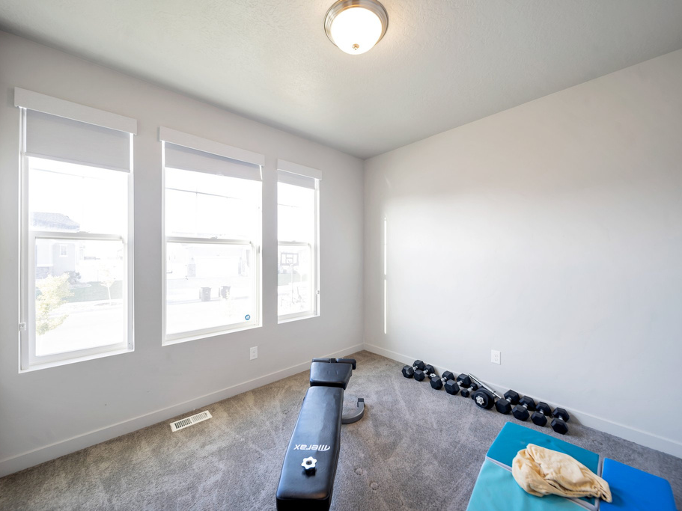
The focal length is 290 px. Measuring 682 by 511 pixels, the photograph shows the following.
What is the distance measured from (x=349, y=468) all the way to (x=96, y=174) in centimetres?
276

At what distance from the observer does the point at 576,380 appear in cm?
236

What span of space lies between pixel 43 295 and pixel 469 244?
3.57m

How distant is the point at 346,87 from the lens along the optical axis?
2.41 meters

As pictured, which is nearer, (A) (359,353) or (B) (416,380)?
(B) (416,380)

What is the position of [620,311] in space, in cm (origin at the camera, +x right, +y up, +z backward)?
(213, -43, -218)

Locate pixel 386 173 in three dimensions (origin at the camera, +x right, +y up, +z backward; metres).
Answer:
(0.62, 1.10, -3.87)

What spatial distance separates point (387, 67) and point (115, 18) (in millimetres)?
1741

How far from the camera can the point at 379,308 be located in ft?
13.0

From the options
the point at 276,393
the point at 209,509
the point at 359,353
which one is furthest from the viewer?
the point at 359,353

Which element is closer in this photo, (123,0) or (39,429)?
(123,0)

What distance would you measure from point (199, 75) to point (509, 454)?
10.8ft

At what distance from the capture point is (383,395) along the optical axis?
2.84 m

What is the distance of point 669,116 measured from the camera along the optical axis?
198 centimetres

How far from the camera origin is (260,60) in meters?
2.10

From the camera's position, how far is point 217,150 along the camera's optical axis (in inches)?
108

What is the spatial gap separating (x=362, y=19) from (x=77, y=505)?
3.14 meters

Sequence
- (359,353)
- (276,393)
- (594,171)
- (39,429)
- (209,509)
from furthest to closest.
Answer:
(359,353)
(276,393)
(594,171)
(39,429)
(209,509)

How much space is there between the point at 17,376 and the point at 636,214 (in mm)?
4390

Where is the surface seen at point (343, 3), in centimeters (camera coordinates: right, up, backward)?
(2, 138, -159)

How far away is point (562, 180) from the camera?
2.44m

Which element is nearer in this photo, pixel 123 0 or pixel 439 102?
pixel 123 0

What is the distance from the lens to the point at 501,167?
2808 millimetres
